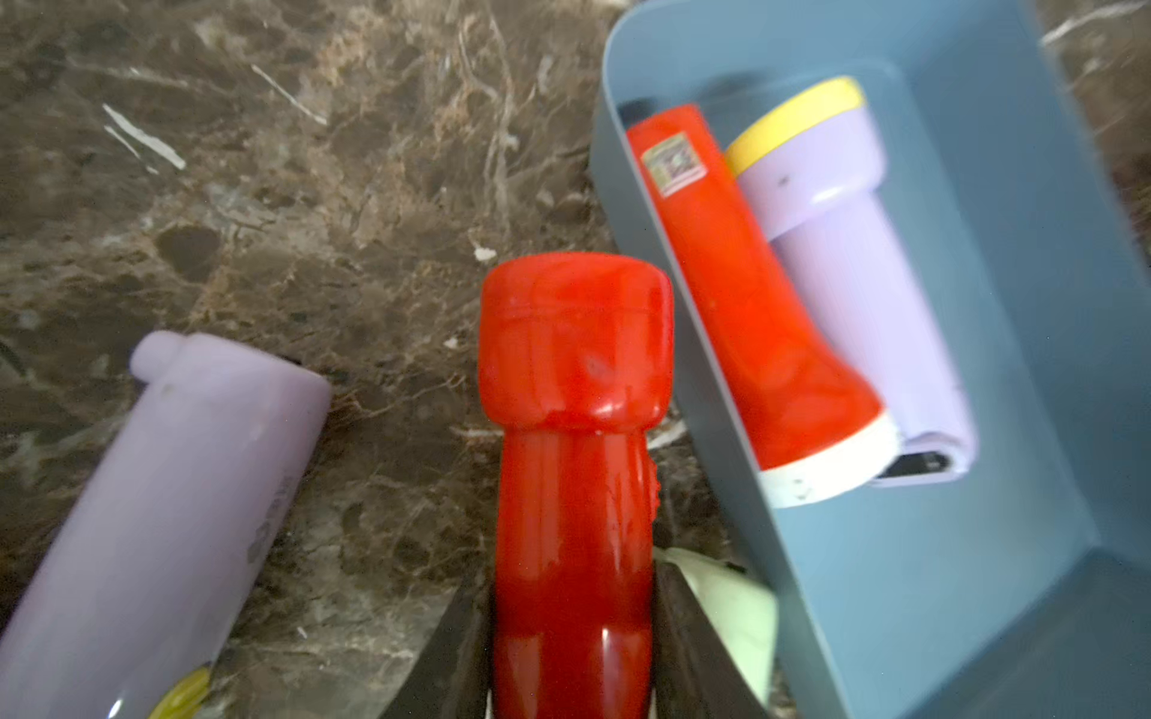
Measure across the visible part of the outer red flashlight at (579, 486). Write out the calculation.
Physical size ≈ 3.4 cm
Edge pixels: (500, 486), (657, 486)
Apparent size = 657 - 500 = 157 px
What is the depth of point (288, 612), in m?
0.115
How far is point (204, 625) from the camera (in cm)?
8.7
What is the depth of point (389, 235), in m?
0.134
